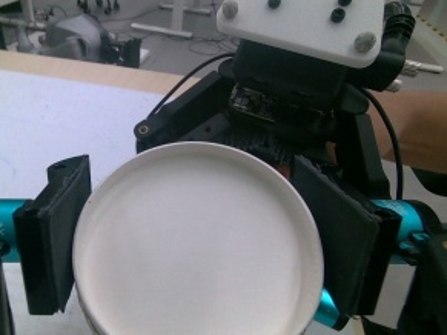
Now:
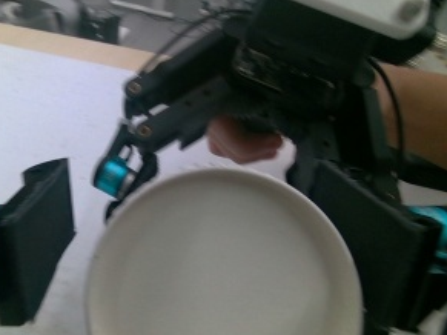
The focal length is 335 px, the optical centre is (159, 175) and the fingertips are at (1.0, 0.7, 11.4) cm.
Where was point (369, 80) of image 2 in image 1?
[363, 107]
